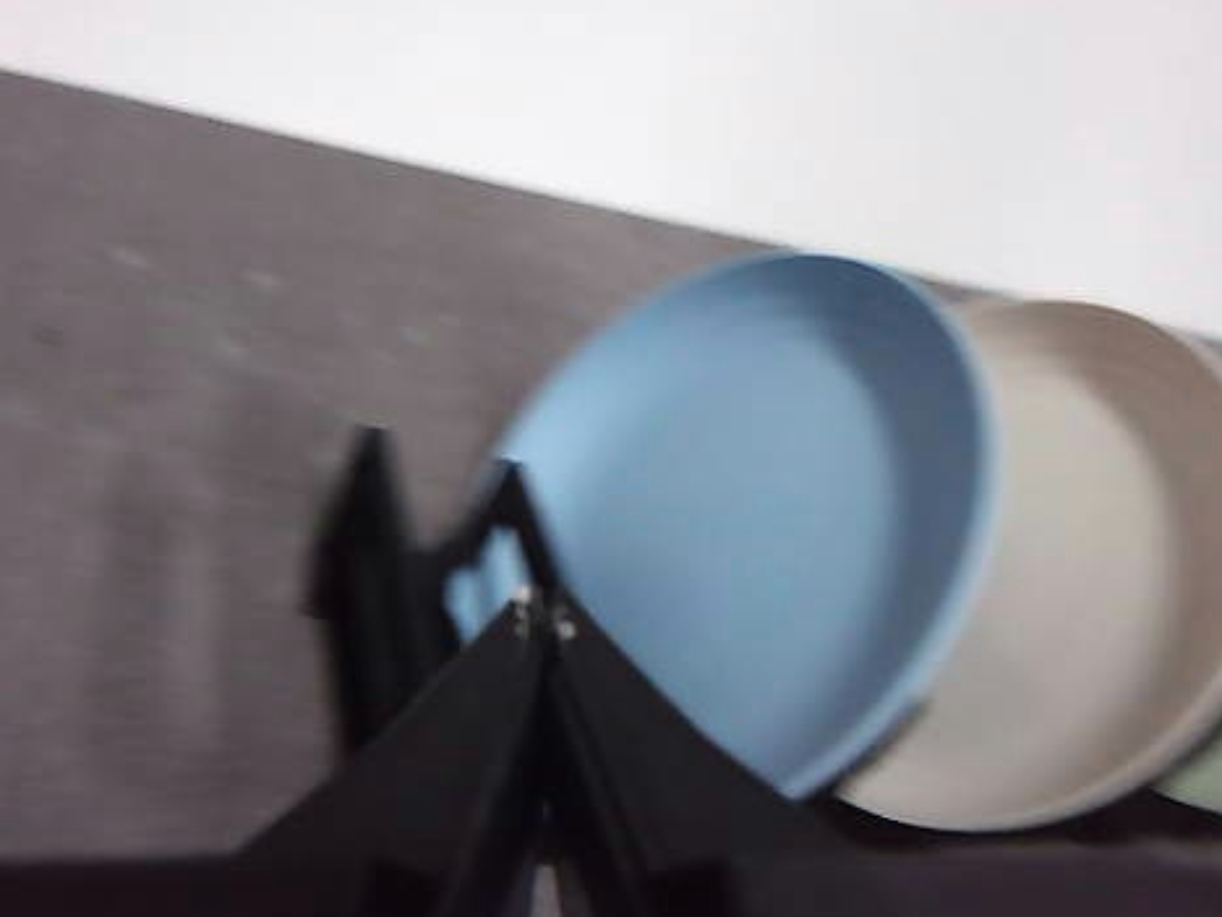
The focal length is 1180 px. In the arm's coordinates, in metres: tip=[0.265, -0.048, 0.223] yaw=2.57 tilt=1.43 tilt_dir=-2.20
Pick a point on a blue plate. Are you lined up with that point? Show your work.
Blue plate: pixel (755, 495)
Spot straight below the gripper: below the picture
Offset right in the picture ≈ 0.114 m
Offset up in the picture ≈ 0.231 m
Picture right, in the arm's axes = (cos(yaw), sin(yaw)) = (cos(2.57), sin(2.57)) = (-0.841, 0.541)
Picture up, in the arm's axes = (-sin(yaw), cos(yaw)) = (-0.541, -0.841)
Move = offset right × picture right + offset up × picture up = 0.114 × (-0.841, 0.541) + 0.231 × (-0.541, -0.841) = (-0.221, -0.133) m
Target = tip + move = (0.265, -0.048) + (-0.221, -0.133) = (0.044, -0.181) m
Distance to move = √((-0.221)² + (-0.133)²) = 0.258 m
Lined up (within 0.02 m)? 0.258 ≥ 0.02, so no
